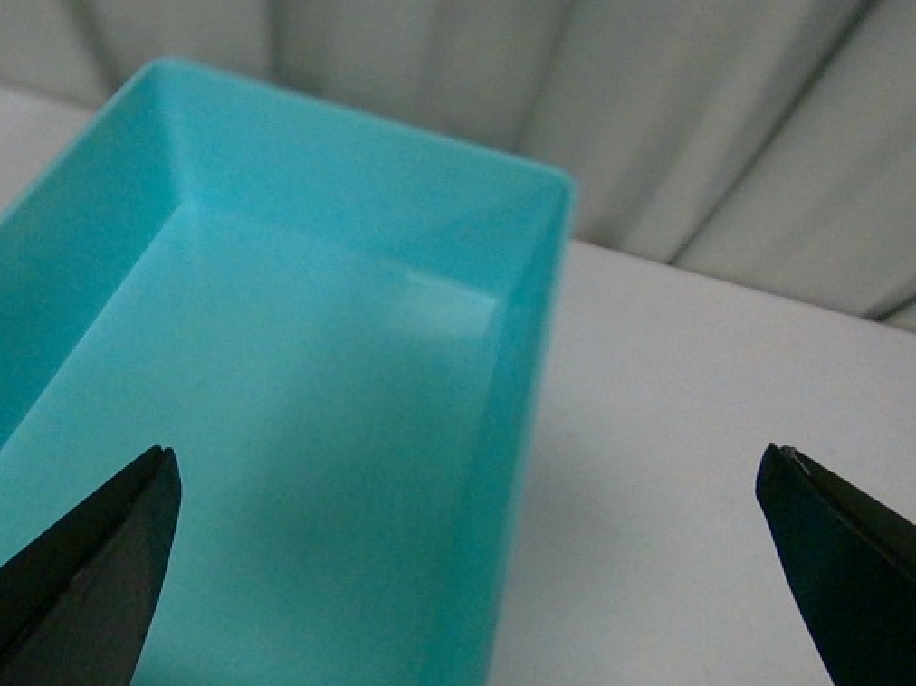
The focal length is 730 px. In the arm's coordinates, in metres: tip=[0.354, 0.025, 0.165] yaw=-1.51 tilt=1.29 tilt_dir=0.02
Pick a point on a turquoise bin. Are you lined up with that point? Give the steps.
Turquoise bin: at (283, 288)
Where the gripper would land, going straight down: below the picture
Offset right in the picture ≈ -0.043 m
Offset up in the picture ≈ 0.249 m
Picture right, in the arm's axes = (cos(yaw), sin(yaw)) = (cos(-1.51), sin(-1.51)) = (0.061, -0.998)
Picture up, in the arm's axes = (-sin(yaw), cos(yaw)) = (0.998, 0.061)
Move = offset right × picture right + offset up × picture up = -0.043 × (0.061, -0.998) + 0.249 × (0.998, 0.061) = (0.246, 0.058) m
Goal = tip + move = (0.354, 0.025) + (0.246, 0.058) = (0.600, 0.083) m
Distance to move = √(0.246² + 0.058²) = 0.253 m
Lined up (within 0.02 m)? 0.253 ≥ 0.02, so no
